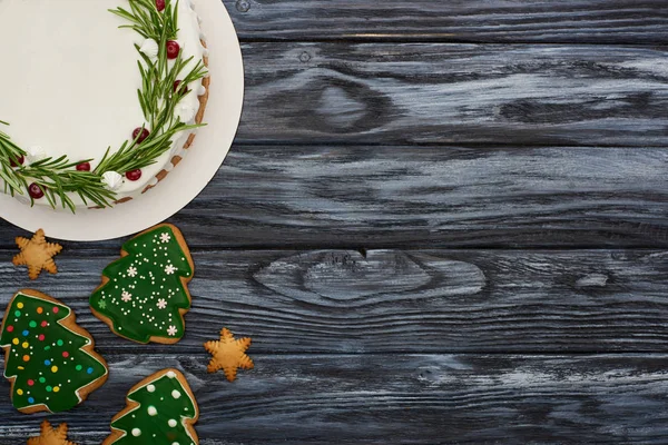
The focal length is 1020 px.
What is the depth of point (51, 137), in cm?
76.7
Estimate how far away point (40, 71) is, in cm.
76.4
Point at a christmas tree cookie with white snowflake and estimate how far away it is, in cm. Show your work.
Pixel: (147, 287)
Endpoints: (128, 338), (170, 225)
Span in the image = √((170 − 128)² + (338 − 225)²) = 121 px
True span ≈ 9.7 cm
Distance from the camera = focal length × true span / span in the image = 1020 × 9.7 / 121 = 81.8 cm
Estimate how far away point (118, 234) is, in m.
0.817
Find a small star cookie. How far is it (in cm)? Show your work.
Pixel: (228, 354)
Endpoints: (218, 340), (242, 368)
Span in the image = √((242 − 218)² + (368 − 340)²) = 37 px
True span ≈ 3.0 cm
Distance from the camera = focal length × true span / span in the image = 1020 × 3.0 / 37 = 82.7 cm
